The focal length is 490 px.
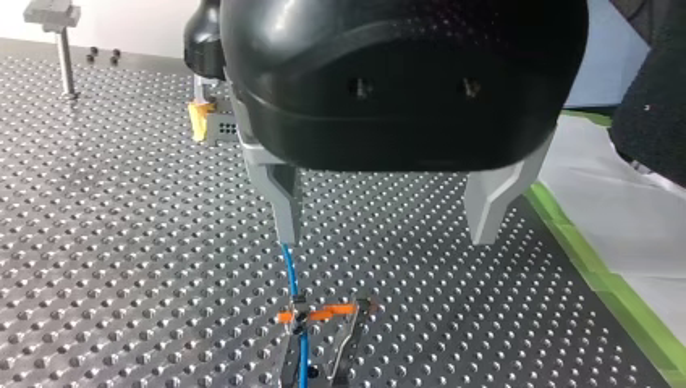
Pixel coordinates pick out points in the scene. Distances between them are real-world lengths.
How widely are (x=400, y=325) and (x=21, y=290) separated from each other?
0.285 meters

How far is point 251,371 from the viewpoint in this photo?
1.119ft

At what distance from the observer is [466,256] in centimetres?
49.9

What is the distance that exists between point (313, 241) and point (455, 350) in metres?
0.161

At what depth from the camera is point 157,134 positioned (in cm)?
55.8

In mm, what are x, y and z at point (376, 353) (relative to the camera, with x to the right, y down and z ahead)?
(21, 110, 375)

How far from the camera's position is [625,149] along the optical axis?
0.881 meters

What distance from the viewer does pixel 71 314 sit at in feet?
1.143

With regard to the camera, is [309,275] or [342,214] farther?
[342,214]

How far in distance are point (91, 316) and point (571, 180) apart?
61.1 cm

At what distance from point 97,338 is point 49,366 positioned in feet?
0.107

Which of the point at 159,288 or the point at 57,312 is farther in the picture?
the point at 159,288

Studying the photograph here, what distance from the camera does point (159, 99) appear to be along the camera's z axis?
62.7 centimetres

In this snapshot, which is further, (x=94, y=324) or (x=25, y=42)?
(x=25, y=42)

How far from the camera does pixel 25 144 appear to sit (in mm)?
495

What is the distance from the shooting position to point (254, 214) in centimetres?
48.1

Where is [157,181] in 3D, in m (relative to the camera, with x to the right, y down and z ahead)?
(-0.190, -0.027, 0.491)

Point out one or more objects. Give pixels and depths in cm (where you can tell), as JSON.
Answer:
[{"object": "blue cable", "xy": [290, 274]}, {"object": "orange-marked clip", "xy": [324, 311], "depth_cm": 18.3}, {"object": "connector", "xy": [219, 126], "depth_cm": 34.6}]
